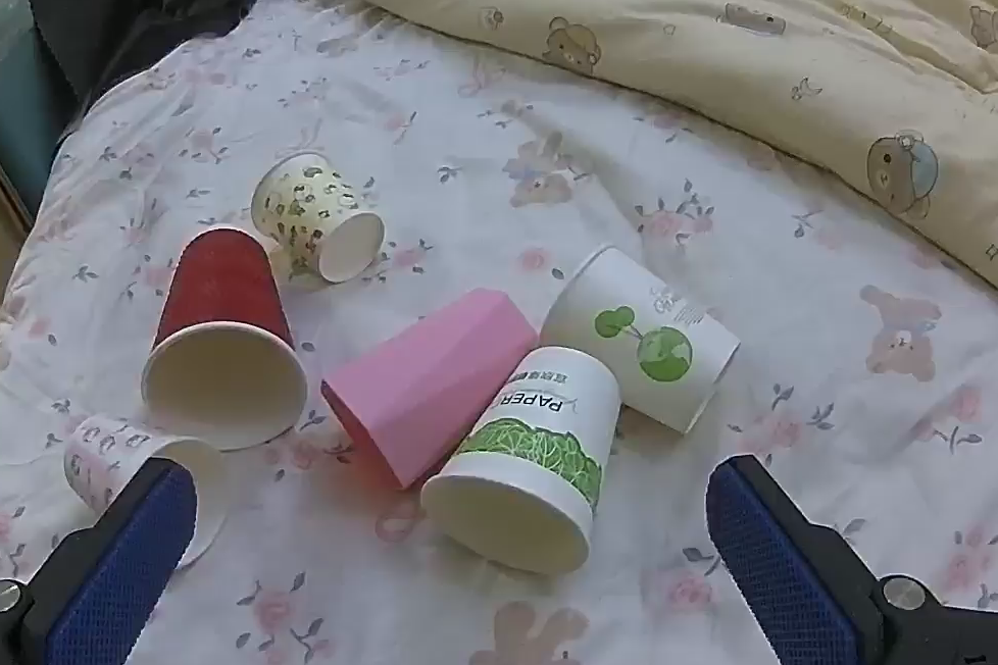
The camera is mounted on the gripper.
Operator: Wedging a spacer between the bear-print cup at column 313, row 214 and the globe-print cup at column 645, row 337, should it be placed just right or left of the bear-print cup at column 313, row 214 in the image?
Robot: right
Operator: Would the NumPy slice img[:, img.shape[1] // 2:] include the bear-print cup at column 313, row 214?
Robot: no
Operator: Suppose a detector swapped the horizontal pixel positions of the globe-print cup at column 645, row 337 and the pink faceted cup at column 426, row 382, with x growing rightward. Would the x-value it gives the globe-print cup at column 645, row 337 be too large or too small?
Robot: too small
